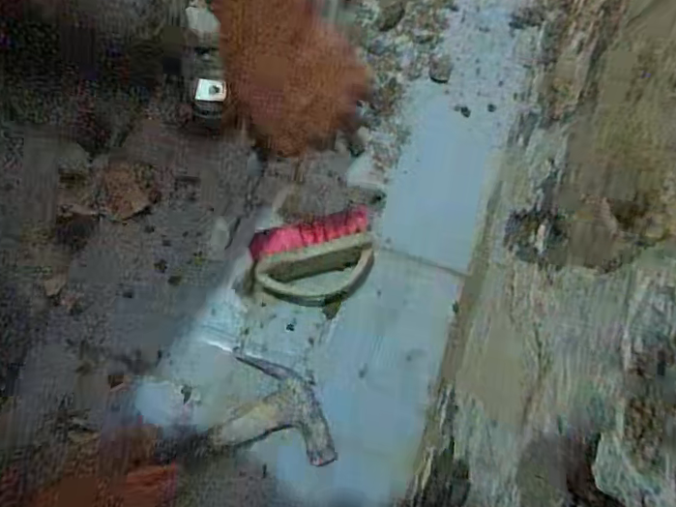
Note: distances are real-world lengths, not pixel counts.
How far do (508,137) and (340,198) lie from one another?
0.645 ft

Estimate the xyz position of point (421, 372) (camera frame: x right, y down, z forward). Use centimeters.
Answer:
(8.2, 11.7, 54.1)

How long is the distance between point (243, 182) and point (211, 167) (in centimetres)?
3.8

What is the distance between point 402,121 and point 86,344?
406 millimetres

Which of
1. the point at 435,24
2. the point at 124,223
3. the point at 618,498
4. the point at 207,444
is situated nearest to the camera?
the point at 618,498

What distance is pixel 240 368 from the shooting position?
533 millimetres

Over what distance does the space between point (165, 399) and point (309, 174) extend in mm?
273

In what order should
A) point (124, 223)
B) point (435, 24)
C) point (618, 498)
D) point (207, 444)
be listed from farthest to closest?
point (435, 24) → point (124, 223) → point (207, 444) → point (618, 498)

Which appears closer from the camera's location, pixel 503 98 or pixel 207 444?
pixel 207 444

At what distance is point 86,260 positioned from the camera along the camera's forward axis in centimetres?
55.0

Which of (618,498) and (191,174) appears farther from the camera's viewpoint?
(191,174)

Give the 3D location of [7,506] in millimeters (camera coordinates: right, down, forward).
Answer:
(-284, 218, 456)

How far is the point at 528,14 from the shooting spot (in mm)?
635

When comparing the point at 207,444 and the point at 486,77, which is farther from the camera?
the point at 486,77

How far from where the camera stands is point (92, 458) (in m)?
0.49

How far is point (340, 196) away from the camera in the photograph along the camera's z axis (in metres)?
0.59

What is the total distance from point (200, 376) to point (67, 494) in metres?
0.15

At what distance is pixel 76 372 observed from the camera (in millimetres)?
523

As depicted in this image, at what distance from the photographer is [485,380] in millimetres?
521

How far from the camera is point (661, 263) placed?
0.993 feet

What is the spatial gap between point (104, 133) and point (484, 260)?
16.73 inches

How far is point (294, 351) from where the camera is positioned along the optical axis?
0.54m

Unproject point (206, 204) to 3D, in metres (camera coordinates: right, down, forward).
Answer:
(-0.142, -0.052, 0.580)
